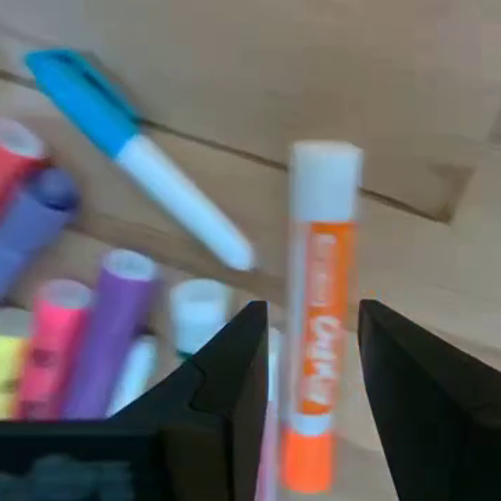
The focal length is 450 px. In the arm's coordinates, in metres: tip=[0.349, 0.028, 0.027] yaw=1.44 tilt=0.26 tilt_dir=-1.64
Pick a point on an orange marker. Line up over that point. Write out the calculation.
Orange marker: pixel (317, 327)
Spot straight below the gripper: (337, 281)
Gap right in the image ≈ -0.005 m
Gap up in the image ≈ -0.015 m
Image right, in the arm's axes = (cos(yaw), sin(yaw)) = (cos(1.44), sin(1.44)) = (0.130, 0.991)
Image up, in the arm's axes = (-sin(yaw), cos(yaw)) = (-0.991, 0.130)
Move = gap right · image right + gap up · image up = -0.005 · (0.130, 0.991) + (-0.015) · (-0.991, 0.130) = (0.014, -0.007) m
New position = tip + move = (0.349, 0.028) + (0.014, -0.007) = (0.363, 0.021) m
Length of the move = √(0.014² + (-0.007)²) = 0.016 m
Already lined up (within 0.02 m)? 0.016 < 0.02, so yes
